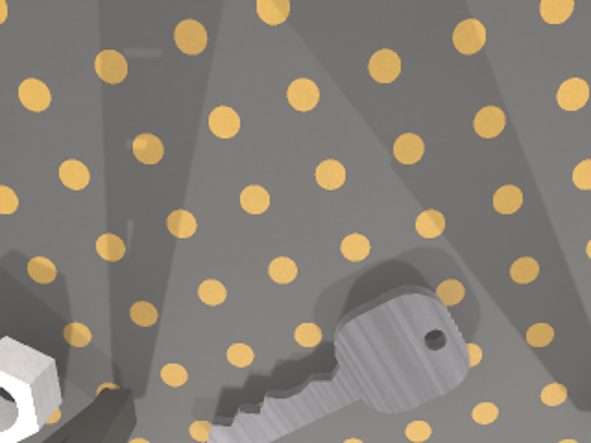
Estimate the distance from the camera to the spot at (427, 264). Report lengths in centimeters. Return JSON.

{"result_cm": 8.8}

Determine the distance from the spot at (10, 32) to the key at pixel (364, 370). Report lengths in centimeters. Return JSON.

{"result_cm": 7.7}

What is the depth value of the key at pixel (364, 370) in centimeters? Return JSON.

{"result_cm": 9.0}

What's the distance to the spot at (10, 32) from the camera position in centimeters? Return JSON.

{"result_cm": 8.3}

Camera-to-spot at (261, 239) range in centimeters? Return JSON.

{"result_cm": 8.9}

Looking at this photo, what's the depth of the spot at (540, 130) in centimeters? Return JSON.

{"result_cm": 8.0}

